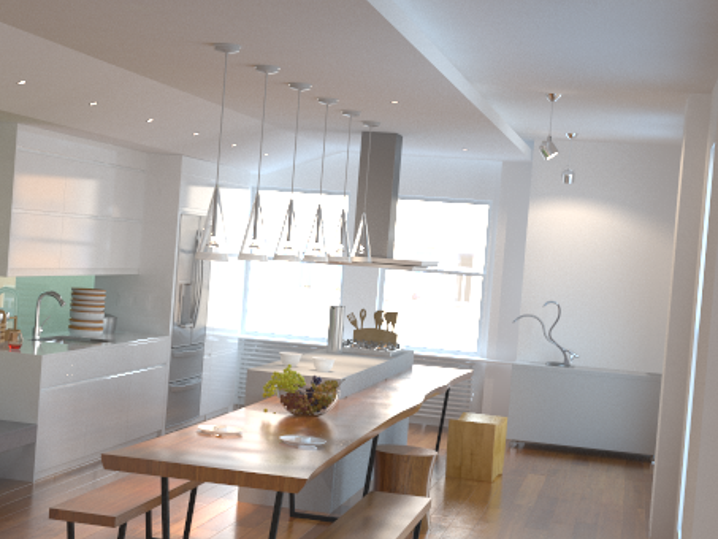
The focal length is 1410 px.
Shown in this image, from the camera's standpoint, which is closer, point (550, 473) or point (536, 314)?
point (550, 473)

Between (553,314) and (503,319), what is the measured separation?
0.67 m

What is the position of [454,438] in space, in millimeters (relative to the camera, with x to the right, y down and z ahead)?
(691, 1238, 10388)

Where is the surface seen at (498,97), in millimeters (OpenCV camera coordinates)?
(924, -1148, 9528)

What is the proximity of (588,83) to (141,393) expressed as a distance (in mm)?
4261

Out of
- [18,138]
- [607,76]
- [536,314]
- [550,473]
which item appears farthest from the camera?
[536,314]

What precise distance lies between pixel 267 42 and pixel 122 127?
3.30 meters

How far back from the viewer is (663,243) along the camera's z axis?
41.0 ft

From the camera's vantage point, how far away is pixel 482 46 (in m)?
7.24

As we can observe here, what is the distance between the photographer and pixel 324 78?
7.51 m

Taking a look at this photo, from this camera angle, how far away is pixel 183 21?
5787mm

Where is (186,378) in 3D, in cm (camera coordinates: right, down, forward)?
(-145, 91, 1167)

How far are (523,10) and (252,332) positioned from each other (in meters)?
8.12

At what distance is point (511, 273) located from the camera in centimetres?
1319

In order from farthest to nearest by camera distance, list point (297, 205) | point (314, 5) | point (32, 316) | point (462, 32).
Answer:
1. point (297, 205)
2. point (32, 316)
3. point (462, 32)
4. point (314, 5)

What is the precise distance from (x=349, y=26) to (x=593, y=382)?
7.12 metres

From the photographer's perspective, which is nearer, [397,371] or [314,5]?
[314,5]

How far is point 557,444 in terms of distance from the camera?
40.2 feet

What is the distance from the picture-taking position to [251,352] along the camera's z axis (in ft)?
44.8

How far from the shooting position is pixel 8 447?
27.4 feet

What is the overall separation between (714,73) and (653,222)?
489 centimetres

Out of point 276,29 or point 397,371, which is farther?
point 397,371

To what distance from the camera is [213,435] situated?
21.8ft
